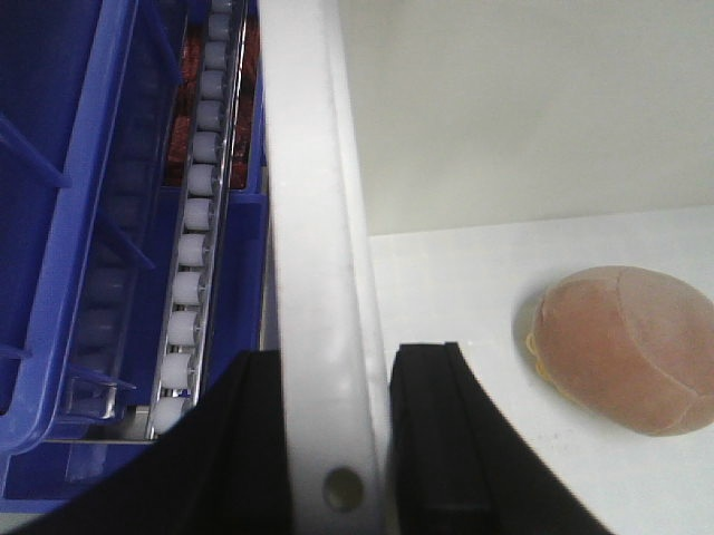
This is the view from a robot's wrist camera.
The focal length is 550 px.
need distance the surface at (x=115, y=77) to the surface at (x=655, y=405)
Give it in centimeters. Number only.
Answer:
35.3
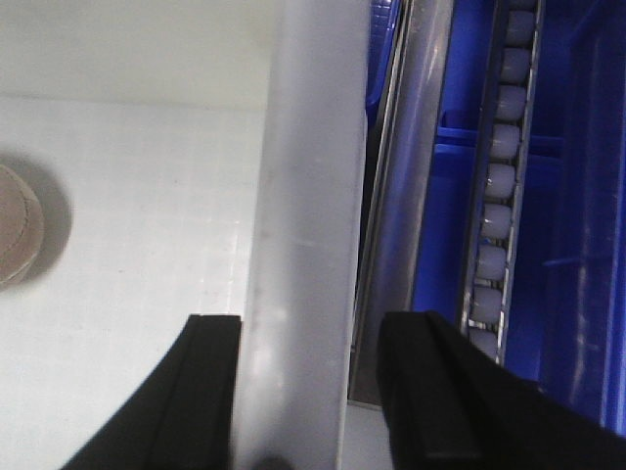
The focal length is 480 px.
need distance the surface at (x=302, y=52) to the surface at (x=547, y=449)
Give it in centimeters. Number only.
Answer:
8.2
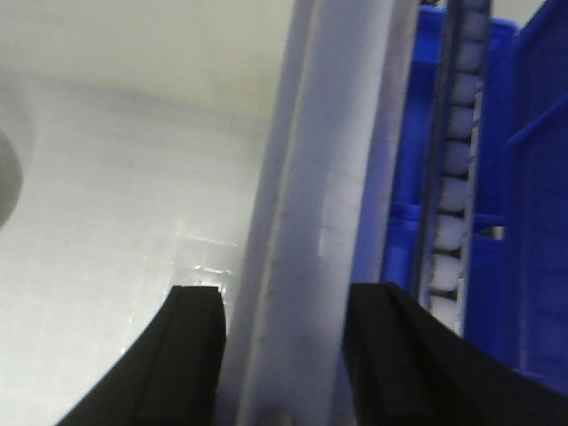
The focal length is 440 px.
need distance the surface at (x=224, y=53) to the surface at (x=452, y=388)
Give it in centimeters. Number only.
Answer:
21.8
